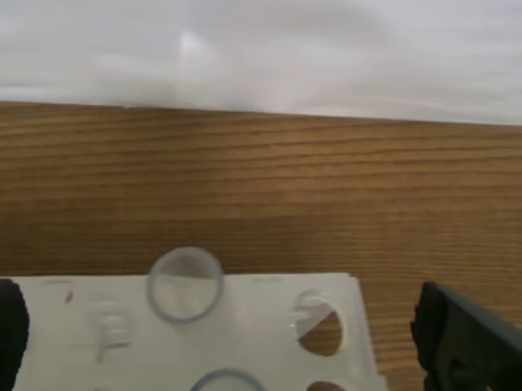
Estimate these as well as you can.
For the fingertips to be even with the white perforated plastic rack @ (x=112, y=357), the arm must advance 0.9 centimeters.
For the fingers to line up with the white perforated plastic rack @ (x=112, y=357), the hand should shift 3.0 centimeters to the left.
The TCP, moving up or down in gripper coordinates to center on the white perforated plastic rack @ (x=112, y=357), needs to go 2.9 centimeters down.
